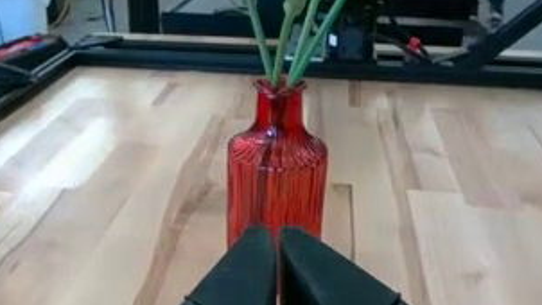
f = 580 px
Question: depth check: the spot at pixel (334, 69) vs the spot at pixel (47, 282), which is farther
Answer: the spot at pixel (334, 69)

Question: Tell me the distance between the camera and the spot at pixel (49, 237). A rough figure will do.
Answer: ~40 centimeters

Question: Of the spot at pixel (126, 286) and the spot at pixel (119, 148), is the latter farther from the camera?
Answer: yep

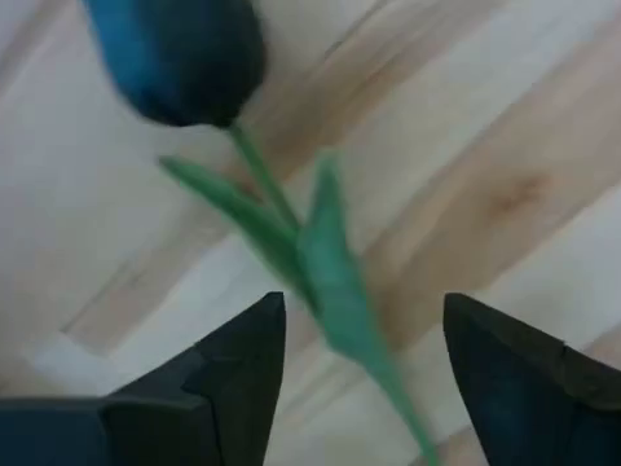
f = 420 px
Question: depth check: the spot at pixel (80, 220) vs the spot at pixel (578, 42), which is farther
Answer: the spot at pixel (80, 220)

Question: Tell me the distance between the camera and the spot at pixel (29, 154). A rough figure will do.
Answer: ~12 centimeters

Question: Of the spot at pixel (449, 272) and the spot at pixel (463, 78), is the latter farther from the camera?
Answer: nope

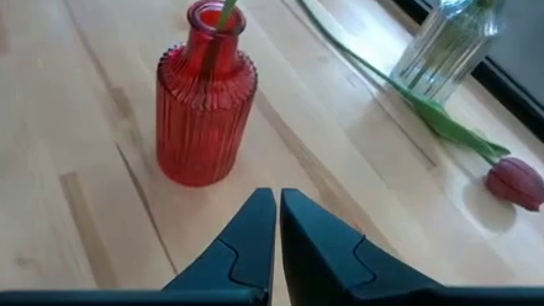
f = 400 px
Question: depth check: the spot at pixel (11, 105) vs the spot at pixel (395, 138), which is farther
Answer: the spot at pixel (395, 138)

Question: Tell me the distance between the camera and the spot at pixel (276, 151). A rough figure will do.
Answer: ~32 centimeters

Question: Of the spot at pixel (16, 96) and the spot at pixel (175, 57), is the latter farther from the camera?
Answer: nope

